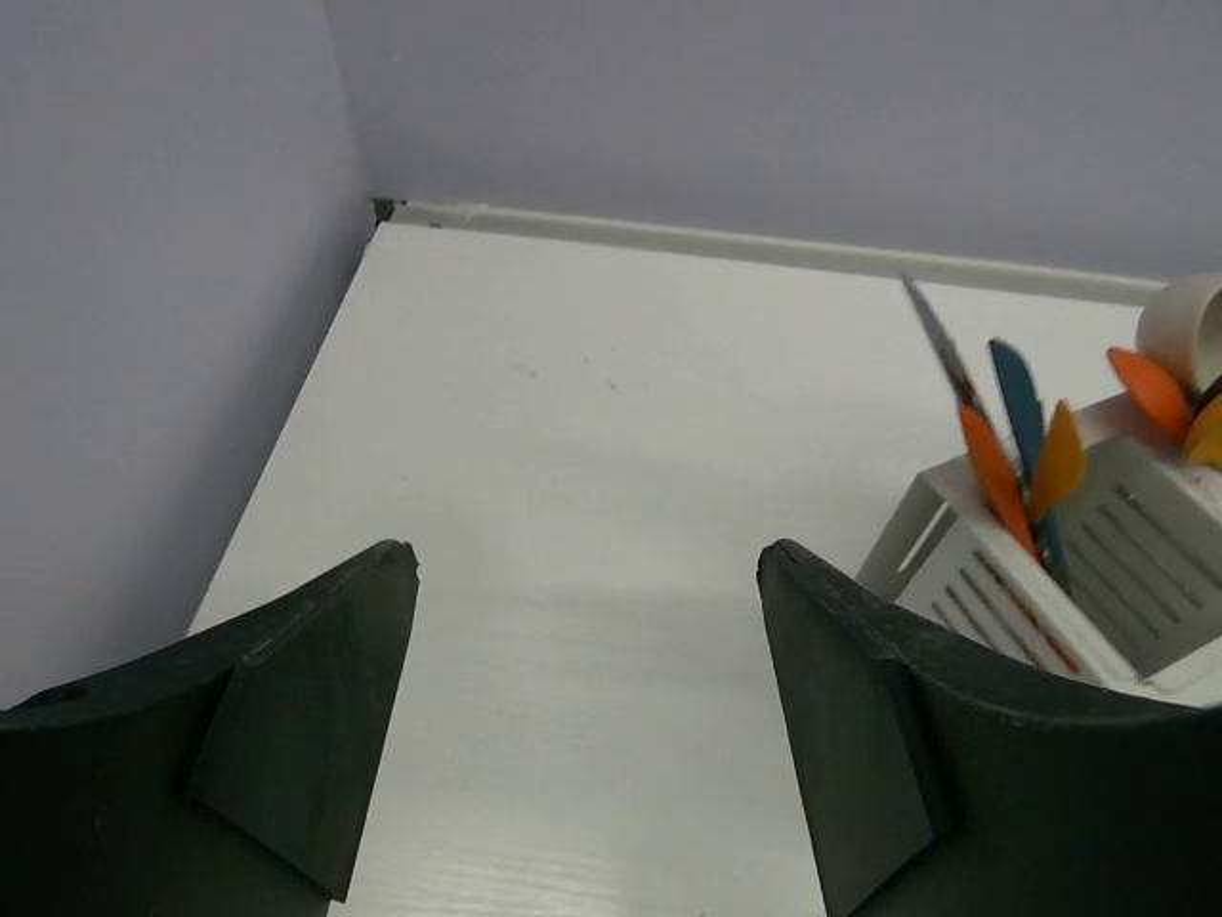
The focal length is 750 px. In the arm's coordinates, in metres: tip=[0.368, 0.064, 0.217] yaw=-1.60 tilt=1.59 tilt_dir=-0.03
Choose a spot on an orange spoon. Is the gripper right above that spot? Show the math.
Orange spoon: at (1152, 386)
Spot straight below the gripper: (579, 831)
Error right in the picture ≈ 0.197 m
Error up in the picture ≈ 0.106 m
Picture right, in the arm's axes = (cos(yaw), sin(yaw)) = (cos(-1.60), sin(-1.60)) = (-0.029, -1.000)
Picture up, in the arm's axes = (-sin(yaw), cos(yaw)) = (1.000, -0.029)
Move = error right × picture right + error up × picture up = 0.197 × (-0.029, -1.000) + 0.106 × (1.000, -0.029) = (0.100, -0.200) m
New position = tip + move = (0.368, 0.064) + (0.100, -0.200) = (0.468, -0.136) m
Distance to move = √(0.100² + (-0.200)²) = 0.224 m
Lined up (within 0.02 m)? 0.224 ≥ 0.02, so no
